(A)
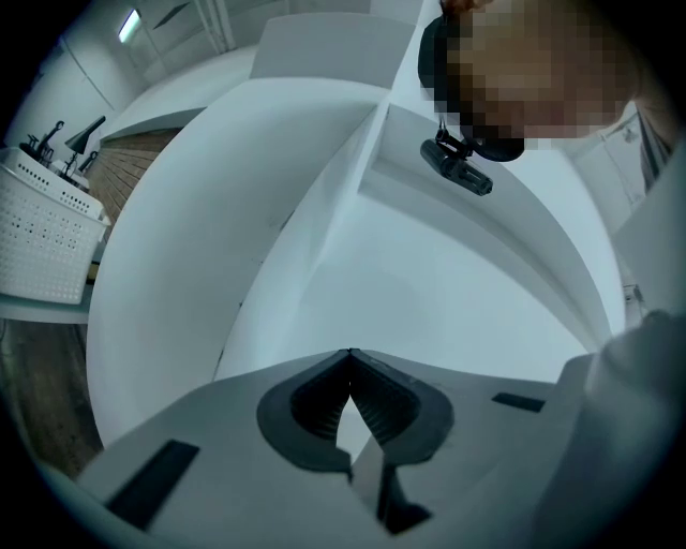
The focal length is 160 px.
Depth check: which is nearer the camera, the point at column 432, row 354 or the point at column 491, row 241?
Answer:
The point at column 432, row 354
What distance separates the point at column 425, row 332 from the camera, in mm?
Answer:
About 313 mm
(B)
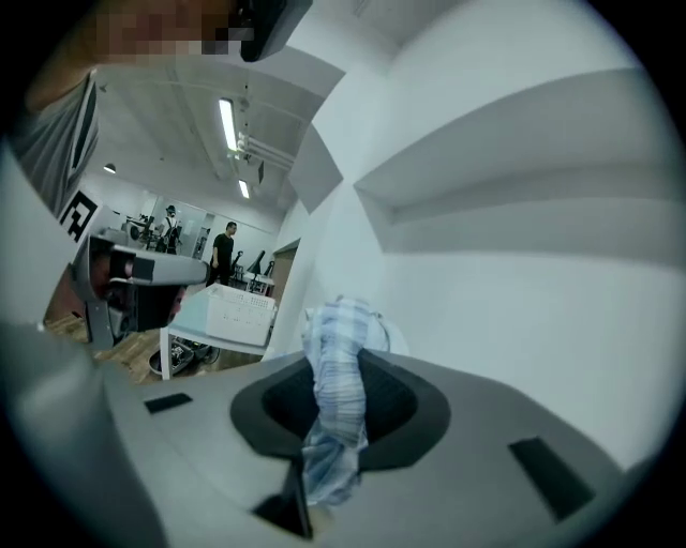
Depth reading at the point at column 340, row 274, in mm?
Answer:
About 425 mm
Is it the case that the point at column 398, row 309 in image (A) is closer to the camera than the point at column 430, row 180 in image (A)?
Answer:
Yes
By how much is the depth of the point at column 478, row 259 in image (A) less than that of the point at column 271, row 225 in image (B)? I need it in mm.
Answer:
4350 mm
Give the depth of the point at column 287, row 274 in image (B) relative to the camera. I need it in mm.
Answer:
About 1919 mm
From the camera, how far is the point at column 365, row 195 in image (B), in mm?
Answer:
About 440 mm
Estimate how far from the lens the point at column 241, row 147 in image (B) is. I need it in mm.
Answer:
About 1953 mm
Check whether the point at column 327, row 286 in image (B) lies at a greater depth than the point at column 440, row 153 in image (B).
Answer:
Yes
